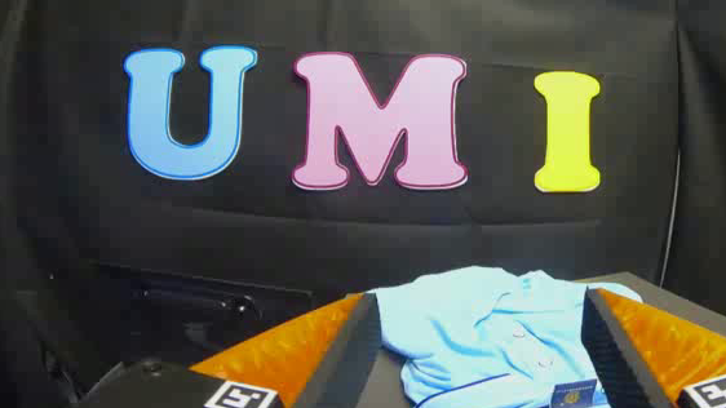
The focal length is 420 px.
Input: does the camera sit more than 12 centimetres from point column 658, row 399
Reply YES or NO.
Output: NO
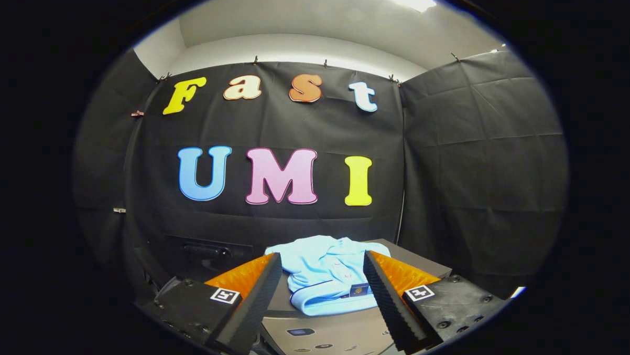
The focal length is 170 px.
Input: does the camera sit more than 100 centimetres from point column 193, row 175
Reply YES or NO.
Output: NO
